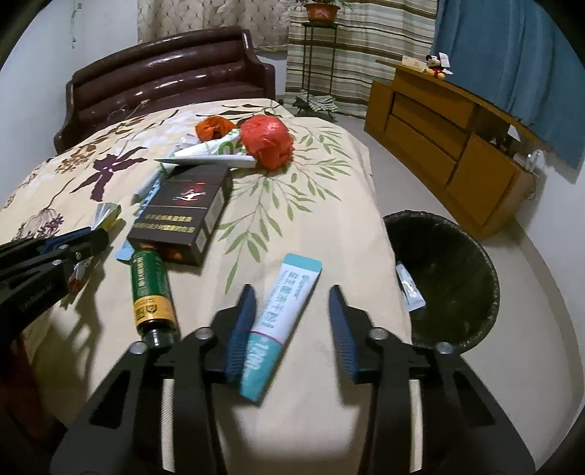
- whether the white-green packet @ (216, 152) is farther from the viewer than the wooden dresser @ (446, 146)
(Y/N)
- N.
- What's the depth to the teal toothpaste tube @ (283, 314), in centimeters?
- 10.6 centimeters.
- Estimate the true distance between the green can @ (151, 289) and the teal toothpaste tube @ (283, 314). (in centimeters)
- 7.3 centimeters.
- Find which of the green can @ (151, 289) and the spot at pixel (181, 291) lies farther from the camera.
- The spot at pixel (181, 291).
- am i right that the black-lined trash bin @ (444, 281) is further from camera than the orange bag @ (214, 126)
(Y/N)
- Y.
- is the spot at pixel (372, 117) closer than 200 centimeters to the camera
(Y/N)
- Y.
